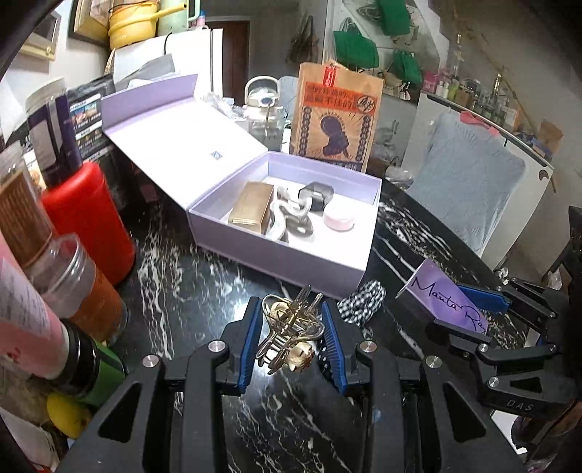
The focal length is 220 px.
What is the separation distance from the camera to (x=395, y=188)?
1.483 ft

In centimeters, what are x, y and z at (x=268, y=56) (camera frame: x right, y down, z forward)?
(-29.4, -261.7, 225.2)

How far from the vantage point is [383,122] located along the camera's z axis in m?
1.940

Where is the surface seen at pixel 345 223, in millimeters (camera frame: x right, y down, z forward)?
(80, -32, 315)

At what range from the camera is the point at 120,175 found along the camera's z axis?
0.906 feet

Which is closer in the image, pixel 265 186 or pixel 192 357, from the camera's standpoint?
pixel 192 357

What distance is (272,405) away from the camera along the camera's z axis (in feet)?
0.531

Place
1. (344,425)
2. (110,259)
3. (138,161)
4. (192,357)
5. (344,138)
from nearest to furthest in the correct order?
(192,357) → (344,425) → (110,259) → (138,161) → (344,138)

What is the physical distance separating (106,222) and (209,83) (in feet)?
3.011

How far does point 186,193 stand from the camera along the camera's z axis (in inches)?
10.34

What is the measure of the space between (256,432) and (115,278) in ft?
0.801

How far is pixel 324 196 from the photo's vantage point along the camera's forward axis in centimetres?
33.7

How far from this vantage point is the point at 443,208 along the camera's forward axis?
0.729 meters

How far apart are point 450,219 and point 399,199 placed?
0.496 meters

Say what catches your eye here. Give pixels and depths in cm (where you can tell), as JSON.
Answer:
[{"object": "pink round tin", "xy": [338, 217], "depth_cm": 31.5}, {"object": "dark case", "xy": [320, 195], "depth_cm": 33.4}, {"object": "gold case", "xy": [253, 207], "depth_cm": 29.2}, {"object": "open lilac box", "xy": [291, 251], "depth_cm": 22.6}, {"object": "red canister", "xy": [87, 222]}, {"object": "brown printed paper bag", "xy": [335, 116], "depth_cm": 34.8}]

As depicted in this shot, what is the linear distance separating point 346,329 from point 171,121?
15.65 inches

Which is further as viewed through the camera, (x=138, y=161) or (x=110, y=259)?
(x=138, y=161)

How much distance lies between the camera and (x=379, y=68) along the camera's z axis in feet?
5.376
